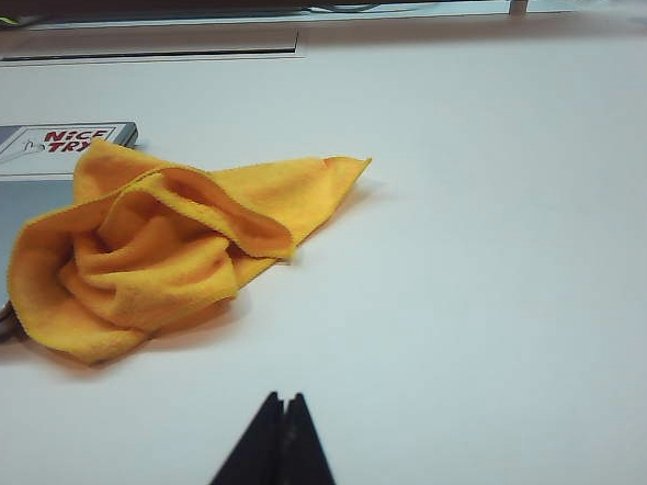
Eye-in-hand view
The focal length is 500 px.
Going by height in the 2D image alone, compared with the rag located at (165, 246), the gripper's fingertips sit lower.
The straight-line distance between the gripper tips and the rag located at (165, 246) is 21.1 cm.
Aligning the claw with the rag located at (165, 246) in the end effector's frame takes 9.2 cm left and 8.1 cm down.
